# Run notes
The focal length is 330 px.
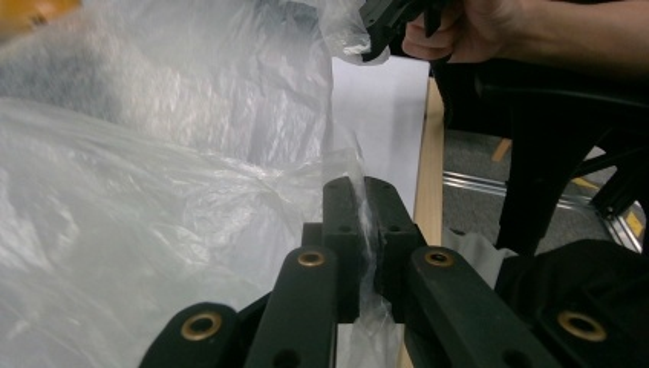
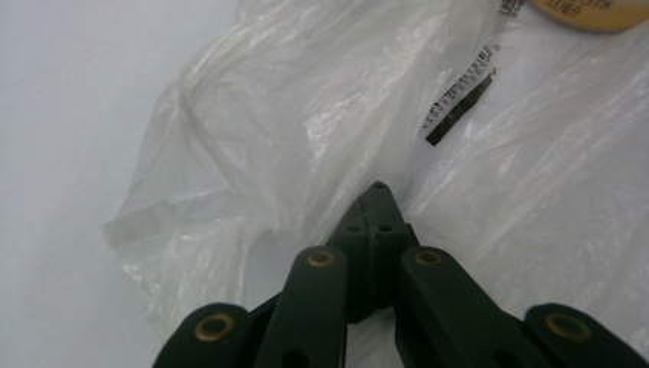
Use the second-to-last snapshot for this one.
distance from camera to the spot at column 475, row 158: 1.528 m.
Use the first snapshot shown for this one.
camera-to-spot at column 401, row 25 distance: 0.210 m.
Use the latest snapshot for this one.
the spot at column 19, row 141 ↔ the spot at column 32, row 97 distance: 0.021 m.
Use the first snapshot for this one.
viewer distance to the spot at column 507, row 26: 0.274 m.
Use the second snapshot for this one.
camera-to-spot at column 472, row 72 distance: 0.096 m.
